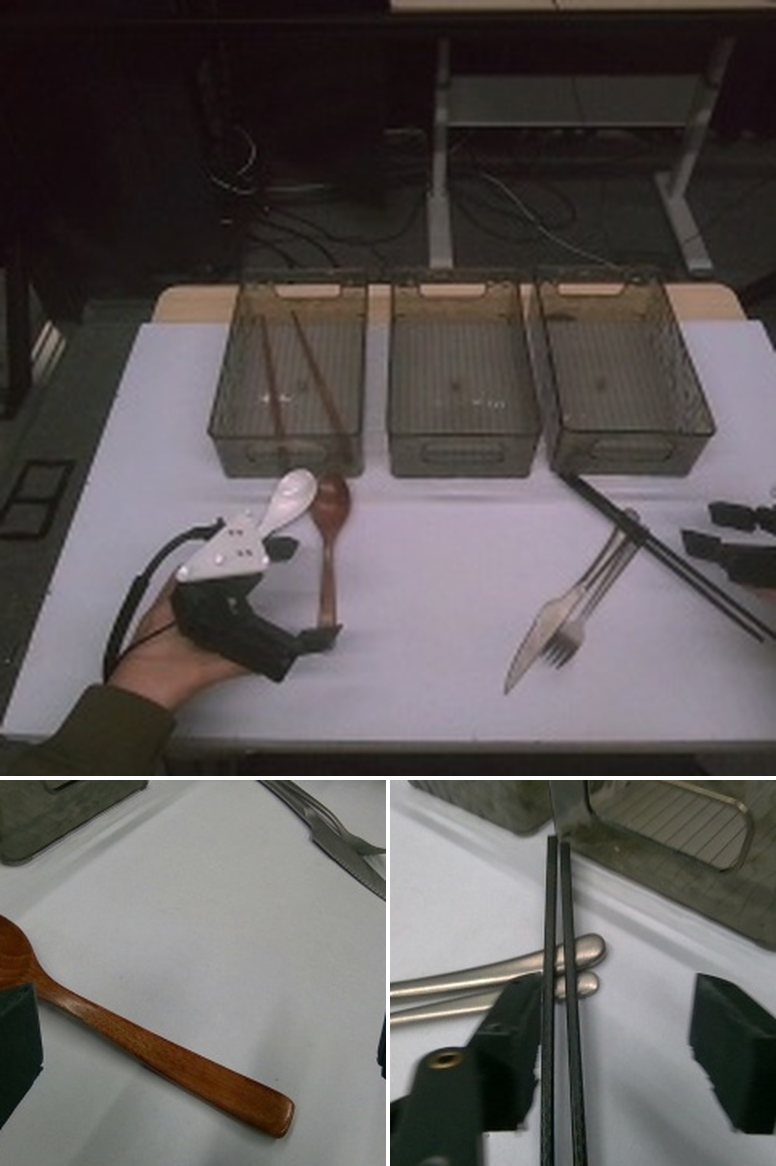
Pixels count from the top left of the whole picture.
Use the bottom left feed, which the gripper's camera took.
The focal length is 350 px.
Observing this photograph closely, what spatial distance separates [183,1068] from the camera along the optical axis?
131 millimetres

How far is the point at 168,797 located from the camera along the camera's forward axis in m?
0.278

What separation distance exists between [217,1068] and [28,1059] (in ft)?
0.251

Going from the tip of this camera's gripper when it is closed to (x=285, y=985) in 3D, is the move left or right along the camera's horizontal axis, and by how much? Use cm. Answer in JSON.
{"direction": "right", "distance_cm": 3.9}

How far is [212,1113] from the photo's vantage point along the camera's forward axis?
0.127 meters

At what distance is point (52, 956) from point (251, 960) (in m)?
0.098

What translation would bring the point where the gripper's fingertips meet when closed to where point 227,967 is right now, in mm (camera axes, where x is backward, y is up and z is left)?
(-59, 9, -11)

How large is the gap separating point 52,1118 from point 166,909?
0.390ft

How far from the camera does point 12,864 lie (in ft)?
0.655

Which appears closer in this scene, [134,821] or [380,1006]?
[380,1006]

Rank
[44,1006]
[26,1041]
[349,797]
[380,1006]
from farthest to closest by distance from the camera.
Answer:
[349,797] > [380,1006] > [44,1006] > [26,1041]

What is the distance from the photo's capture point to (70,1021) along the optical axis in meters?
0.142

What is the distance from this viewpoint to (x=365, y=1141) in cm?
12.8

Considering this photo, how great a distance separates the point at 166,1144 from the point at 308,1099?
57 mm

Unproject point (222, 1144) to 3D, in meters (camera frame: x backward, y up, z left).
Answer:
(-0.121, -0.059, -0.010)

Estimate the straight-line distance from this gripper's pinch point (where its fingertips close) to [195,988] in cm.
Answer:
4.9

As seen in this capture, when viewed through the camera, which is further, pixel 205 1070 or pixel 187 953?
pixel 187 953

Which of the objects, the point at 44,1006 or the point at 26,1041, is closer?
the point at 26,1041

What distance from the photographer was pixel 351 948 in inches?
7.57

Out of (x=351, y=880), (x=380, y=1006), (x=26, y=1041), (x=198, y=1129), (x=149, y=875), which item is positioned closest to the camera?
(x=26, y=1041)

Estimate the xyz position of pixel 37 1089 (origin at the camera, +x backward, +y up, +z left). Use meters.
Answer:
(-0.123, -0.042, 0.056)

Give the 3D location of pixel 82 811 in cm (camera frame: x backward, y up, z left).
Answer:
(-22.7, 10.8, 7.3)

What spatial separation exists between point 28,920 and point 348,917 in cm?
17.9

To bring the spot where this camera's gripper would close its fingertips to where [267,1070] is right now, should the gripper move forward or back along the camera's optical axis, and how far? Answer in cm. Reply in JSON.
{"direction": "forward", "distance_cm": 2.7}

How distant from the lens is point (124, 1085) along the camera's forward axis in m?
0.129

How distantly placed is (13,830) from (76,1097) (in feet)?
0.496

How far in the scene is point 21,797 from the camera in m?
0.182
